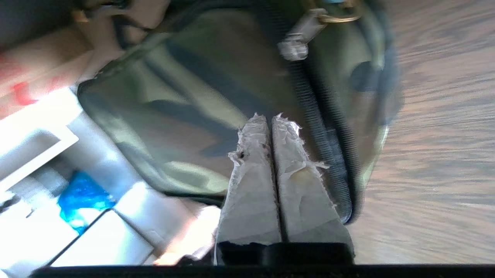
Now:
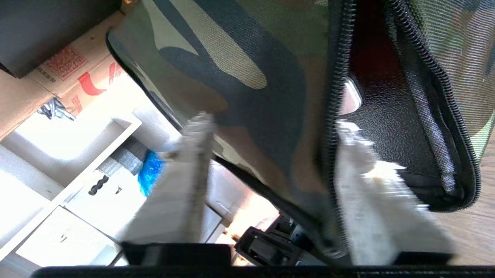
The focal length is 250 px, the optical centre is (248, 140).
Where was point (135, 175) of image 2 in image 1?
[56, 196]
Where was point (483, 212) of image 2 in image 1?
[379, 238]
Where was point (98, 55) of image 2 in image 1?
[41, 66]
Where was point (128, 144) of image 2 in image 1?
[53, 162]
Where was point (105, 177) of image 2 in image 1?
[16, 197]
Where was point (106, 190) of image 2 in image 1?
[14, 213]
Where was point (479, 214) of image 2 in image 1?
[376, 239]
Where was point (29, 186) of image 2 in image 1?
out of view
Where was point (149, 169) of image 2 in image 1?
[75, 190]
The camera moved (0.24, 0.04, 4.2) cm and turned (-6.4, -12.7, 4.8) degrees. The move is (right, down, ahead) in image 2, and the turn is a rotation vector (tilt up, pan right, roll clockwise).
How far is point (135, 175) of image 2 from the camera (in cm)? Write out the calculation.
Same point in image 1: (56, 196)
Lens distortion: small
Corrected for the turn = (56, 196) rotated by (6.4, 12.7, -4.8) degrees = (138, 174)
Parallax in x = 138 - 135 = 3 px, too small to triangulate
Depth by eye: about 208.0 cm
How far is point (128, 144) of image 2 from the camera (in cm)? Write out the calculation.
Same point in image 1: (53, 162)
Lens distortion: small
Corrected for the turn = (53, 162) rotated by (6.4, 12.7, -4.8) degrees = (132, 145)
Parallax in x = 132 - 128 = 4 px, too small to triangulate
Depth by eye: about 197.3 cm
